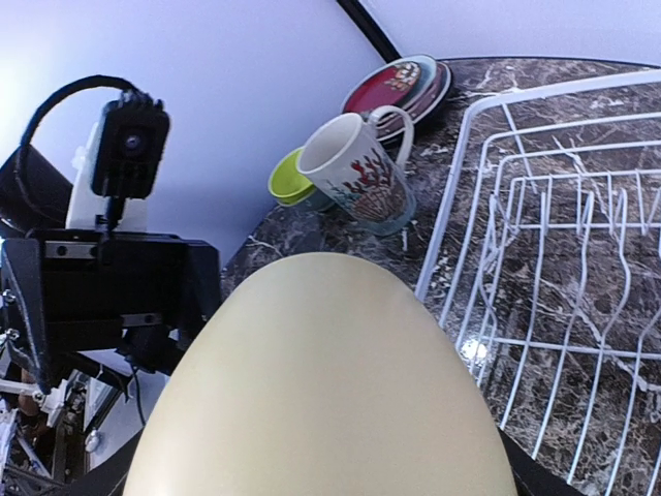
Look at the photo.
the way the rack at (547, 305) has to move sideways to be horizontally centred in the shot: left.
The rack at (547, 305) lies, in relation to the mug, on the right side of it in the image.
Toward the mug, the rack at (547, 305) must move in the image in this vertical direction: up.
